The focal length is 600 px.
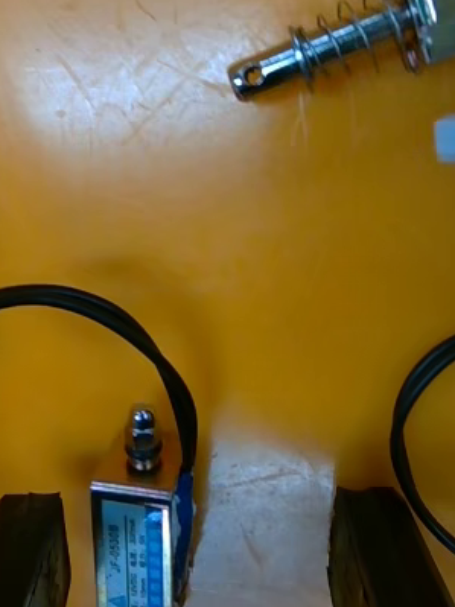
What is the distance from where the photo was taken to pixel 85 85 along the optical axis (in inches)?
3.55

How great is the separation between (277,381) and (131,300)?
1.09 inches

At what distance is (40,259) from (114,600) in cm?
5.9

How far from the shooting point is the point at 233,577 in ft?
0.385

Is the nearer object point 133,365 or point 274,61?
point 274,61

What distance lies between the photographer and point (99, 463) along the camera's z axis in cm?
11.4

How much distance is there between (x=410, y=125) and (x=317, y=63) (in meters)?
0.018

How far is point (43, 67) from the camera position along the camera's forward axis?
9.0cm

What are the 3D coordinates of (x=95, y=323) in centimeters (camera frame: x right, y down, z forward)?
(-2.3, 0.3, 10.4)

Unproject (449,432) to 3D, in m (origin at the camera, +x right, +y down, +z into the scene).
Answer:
(0.035, 0.020, 0.100)

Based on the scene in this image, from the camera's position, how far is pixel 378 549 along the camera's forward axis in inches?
3.56

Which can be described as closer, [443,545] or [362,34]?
[362,34]

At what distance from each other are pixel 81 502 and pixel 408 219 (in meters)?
0.079

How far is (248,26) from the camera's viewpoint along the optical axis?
0.083 meters

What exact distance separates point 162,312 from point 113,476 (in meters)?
0.028

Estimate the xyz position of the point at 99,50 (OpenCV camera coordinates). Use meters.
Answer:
(-0.020, -0.039, 0.088)

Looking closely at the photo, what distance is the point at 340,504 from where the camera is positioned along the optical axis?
0.103 m

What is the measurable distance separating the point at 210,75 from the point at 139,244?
0.029 metres

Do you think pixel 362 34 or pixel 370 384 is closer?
pixel 362 34

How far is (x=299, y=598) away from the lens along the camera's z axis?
116 millimetres

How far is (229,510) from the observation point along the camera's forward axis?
0.112 m
